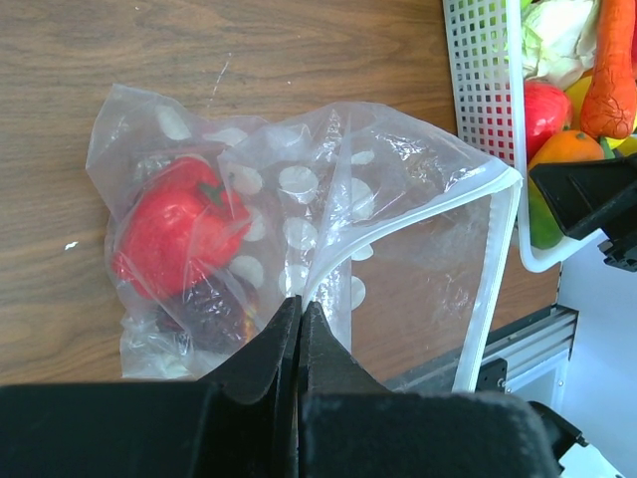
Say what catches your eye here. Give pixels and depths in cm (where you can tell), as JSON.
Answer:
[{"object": "pale zipper", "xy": [498, 259]}, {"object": "red fruit", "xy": [173, 234], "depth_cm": 25.2}]

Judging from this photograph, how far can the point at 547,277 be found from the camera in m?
0.609

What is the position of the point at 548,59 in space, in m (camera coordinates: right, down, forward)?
(0.209, -0.170, 0.357)

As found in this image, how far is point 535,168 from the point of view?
32.5 centimetres

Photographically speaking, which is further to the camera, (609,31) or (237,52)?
(609,31)

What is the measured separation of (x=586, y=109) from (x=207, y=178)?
1.081ft

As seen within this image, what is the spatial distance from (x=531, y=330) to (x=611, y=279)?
15.0 cm

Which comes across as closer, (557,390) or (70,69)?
(70,69)

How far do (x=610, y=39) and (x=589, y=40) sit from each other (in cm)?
3.6

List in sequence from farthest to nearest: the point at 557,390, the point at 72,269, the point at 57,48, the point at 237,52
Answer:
the point at 557,390 → the point at 237,52 → the point at 72,269 → the point at 57,48

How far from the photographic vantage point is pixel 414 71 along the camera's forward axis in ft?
1.254

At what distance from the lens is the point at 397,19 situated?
359 millimetres

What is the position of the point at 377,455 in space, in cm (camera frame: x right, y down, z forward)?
(0.4, 1.7, 3.0)

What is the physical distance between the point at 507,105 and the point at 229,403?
0.363m

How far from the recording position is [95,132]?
260mm

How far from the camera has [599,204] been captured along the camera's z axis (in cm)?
28.0

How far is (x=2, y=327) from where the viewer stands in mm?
259

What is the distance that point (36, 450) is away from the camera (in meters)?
0.030
